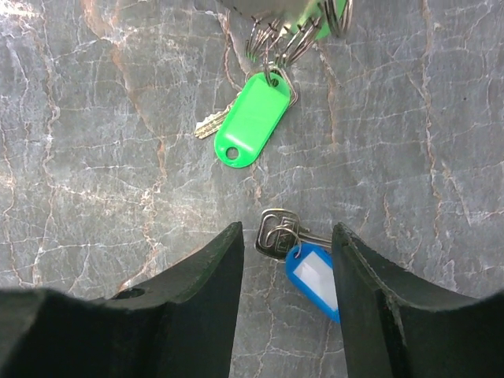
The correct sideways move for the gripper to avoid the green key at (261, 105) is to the right.
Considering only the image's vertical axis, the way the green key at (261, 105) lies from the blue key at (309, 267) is up.
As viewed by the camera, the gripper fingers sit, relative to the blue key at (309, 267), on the left.
